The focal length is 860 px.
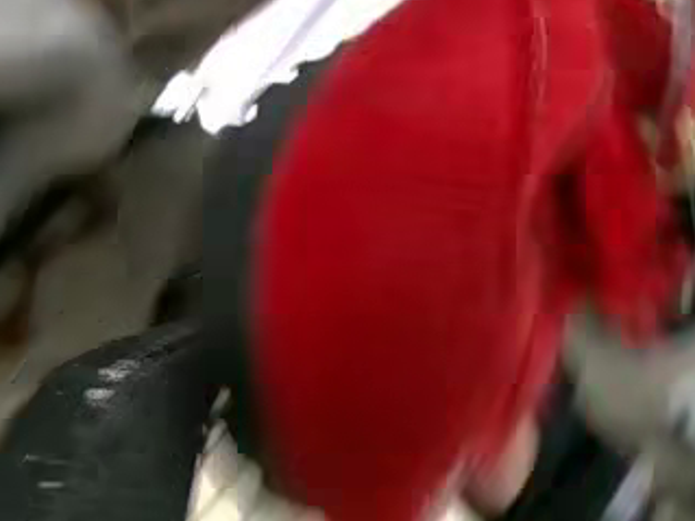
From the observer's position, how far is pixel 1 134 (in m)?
0.133

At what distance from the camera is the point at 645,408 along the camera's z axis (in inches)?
10.91

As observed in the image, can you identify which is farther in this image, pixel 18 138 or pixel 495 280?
pixel 18 138

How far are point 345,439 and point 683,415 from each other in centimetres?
21.7

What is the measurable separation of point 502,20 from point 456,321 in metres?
0.038

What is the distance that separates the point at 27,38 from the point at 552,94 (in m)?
0.072

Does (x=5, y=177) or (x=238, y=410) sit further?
(x=5, y=177)

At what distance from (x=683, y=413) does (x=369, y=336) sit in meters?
0.219

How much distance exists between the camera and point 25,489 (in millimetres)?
65

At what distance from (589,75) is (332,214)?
4.3 centimetres

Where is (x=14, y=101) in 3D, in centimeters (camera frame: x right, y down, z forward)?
(-4.5, -2.2, 12.4)

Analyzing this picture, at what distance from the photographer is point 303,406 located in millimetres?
94

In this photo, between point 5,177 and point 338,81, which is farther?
point 5,177

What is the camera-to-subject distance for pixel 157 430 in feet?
0.264

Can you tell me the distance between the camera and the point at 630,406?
28.0cm

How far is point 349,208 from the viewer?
93 millimetres

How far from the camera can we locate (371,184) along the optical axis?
0.093m

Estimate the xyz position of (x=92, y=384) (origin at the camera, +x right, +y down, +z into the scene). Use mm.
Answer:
(-22, 11, 78)

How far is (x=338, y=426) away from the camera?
3.71 inches

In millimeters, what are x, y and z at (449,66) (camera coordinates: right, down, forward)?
(12, -22, 98)
